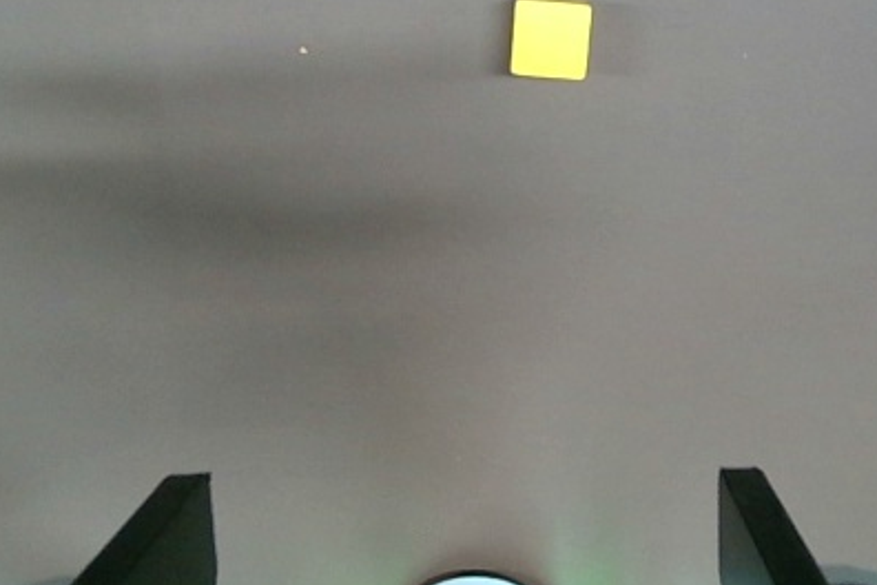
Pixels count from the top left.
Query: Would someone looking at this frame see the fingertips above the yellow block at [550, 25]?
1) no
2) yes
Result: 1)
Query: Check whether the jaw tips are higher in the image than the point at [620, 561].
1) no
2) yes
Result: 2)
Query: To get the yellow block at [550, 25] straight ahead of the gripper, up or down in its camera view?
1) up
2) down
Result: 1)
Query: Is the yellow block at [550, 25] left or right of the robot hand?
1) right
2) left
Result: 1)
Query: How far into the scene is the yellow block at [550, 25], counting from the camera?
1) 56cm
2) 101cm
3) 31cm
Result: 1)
